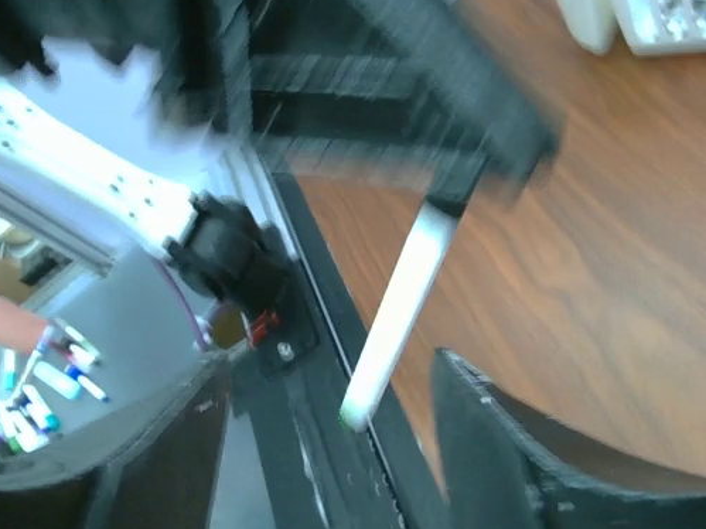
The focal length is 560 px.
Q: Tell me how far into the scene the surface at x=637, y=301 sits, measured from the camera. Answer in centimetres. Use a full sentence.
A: The z-distance from the camera to the surface at x=637, y=301 is 41.7 cm.
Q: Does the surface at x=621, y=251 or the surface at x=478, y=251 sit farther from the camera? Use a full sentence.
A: From the camera's viewpoint, the farther of the surface at x=621, y=251 and the surface at x=478, y=251 is the surface at x=478, y=251.
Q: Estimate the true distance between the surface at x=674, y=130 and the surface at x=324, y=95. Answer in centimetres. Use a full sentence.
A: The 3D distance between the surface at x=674, y=130 and the surface at x=324, y=95 comes to 42.0 cm.
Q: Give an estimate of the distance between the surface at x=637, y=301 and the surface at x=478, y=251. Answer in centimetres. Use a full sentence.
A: Between the surface at x=637, y=301 and the surface at x=478, y=251, the distance is 14.2 cm.
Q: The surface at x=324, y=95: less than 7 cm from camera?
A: No
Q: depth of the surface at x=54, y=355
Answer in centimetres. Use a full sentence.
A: The camera is separated from the surface at x=54, y=355 by 77.8 cm.
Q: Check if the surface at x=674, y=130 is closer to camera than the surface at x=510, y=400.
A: No
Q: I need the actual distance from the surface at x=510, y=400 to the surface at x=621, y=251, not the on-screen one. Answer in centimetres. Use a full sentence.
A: The distance of the surface at x=510, y=400 from the surface at x=621, y=251 is about 38.6 cm.
